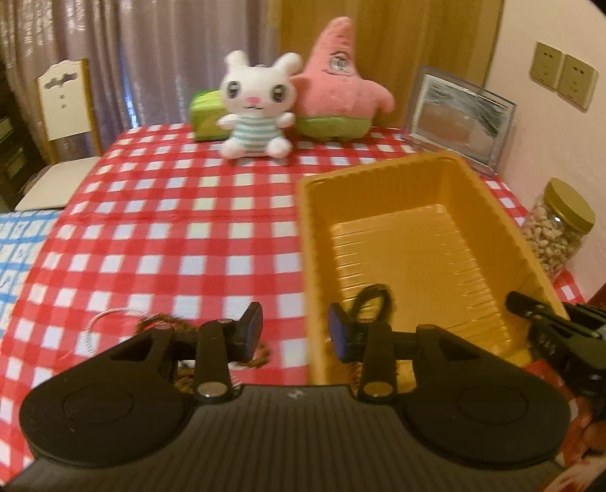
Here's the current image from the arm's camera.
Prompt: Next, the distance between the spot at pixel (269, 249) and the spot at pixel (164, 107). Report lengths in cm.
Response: They're about 133.9cm apart.

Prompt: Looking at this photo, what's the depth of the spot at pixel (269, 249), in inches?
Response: The depth is 12.7in.

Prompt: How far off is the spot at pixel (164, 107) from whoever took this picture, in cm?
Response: Its depth is about 125.1cm.

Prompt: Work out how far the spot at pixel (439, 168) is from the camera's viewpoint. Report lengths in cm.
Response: The camera is 29.7cm from the spot at pixel (439, 168).

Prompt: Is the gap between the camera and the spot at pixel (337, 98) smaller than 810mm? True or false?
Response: True.

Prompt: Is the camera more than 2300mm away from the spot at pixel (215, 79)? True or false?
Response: False.

